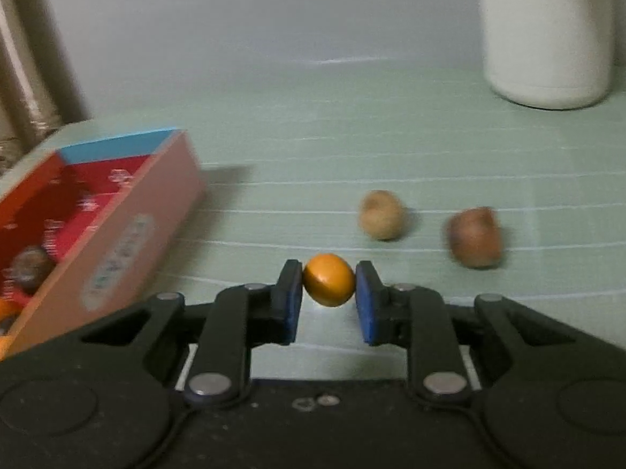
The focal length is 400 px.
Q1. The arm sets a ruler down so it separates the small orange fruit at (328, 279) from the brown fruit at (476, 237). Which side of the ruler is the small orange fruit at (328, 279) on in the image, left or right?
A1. Left

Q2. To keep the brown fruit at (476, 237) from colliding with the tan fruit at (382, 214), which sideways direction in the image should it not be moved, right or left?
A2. Left

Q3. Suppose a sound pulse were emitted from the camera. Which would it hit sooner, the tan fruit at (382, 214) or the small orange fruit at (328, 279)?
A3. The small orange fruit

